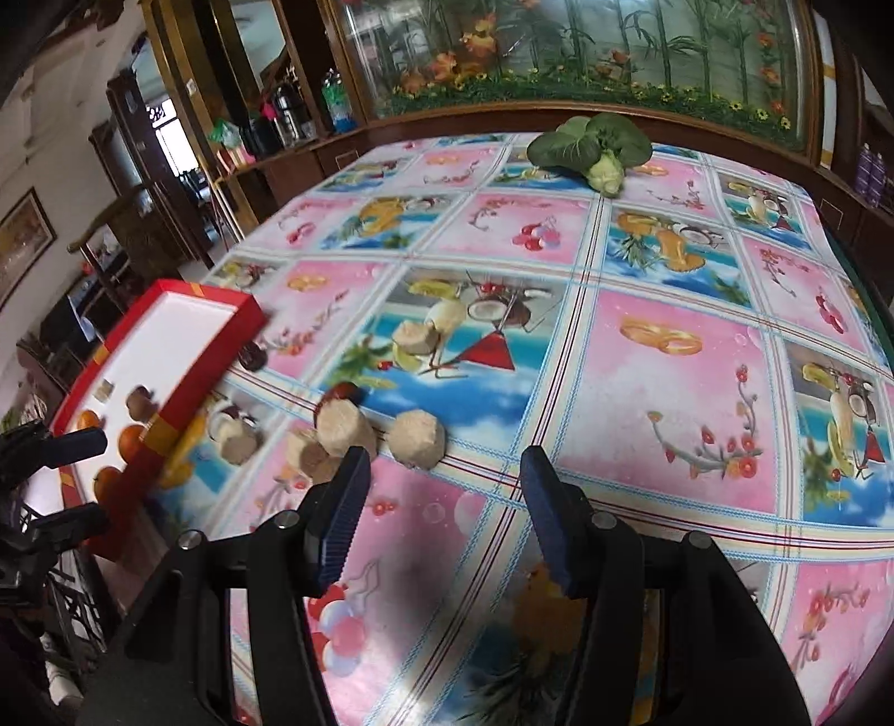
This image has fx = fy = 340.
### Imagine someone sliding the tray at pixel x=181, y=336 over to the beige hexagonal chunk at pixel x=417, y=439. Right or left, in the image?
right

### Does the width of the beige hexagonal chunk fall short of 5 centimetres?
yes

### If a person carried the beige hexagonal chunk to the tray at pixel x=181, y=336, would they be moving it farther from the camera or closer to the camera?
farther

